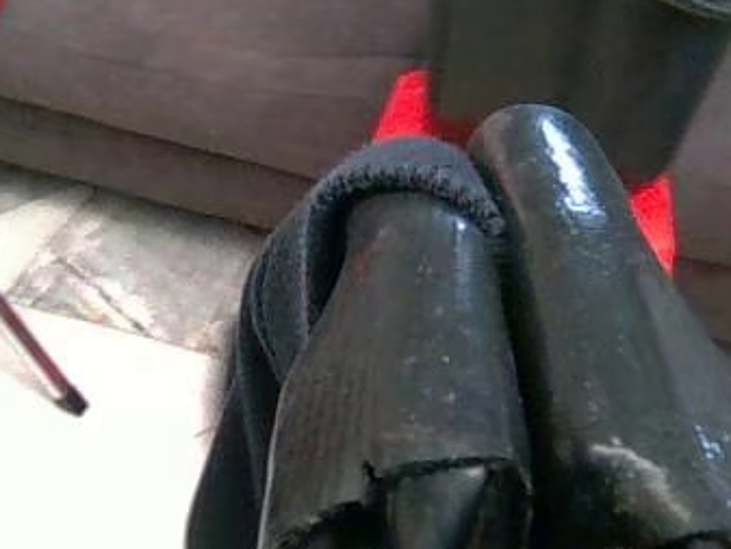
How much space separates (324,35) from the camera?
98.0cm

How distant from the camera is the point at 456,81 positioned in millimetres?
711

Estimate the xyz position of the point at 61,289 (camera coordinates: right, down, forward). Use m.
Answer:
(-0.421, 0.020, 1.204)

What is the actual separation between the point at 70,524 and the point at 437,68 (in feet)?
2.00

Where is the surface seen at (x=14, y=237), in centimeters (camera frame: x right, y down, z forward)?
(-52.0, -5.5, 128.0)

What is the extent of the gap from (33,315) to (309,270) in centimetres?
116.7

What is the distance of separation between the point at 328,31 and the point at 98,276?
1.647ft

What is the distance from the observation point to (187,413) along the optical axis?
3.478 ft

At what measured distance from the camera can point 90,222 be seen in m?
1.32

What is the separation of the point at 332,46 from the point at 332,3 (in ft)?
0.18

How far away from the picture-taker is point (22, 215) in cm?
132.1

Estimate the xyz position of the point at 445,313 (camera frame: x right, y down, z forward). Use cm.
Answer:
(0.6, 0.3, 6.2)

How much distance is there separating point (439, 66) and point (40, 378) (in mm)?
605

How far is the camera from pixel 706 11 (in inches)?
23.42

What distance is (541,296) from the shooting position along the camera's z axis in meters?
0.07

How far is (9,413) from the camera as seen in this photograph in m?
1.03

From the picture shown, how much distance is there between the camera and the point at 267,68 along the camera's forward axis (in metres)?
0.99

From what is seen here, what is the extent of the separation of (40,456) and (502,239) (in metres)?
1.01
